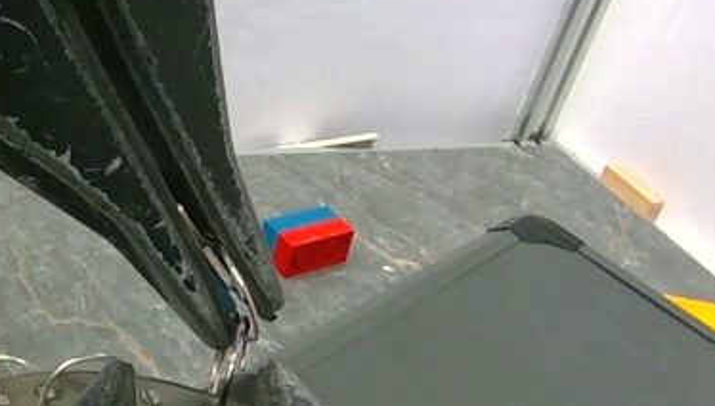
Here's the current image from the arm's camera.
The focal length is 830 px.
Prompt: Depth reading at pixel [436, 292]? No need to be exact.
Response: 49 cm

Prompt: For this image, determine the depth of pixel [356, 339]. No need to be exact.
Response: 43 cm

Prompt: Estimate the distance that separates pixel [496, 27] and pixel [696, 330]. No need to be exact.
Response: 50 cm

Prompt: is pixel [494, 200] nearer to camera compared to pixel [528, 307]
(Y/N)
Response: N

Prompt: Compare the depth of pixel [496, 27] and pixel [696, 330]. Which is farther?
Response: pixel [496, 27]

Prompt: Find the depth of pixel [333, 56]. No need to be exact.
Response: 87 cm

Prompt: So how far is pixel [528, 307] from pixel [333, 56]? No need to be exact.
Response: 44 cm

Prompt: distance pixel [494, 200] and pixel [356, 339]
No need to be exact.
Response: 43 cm

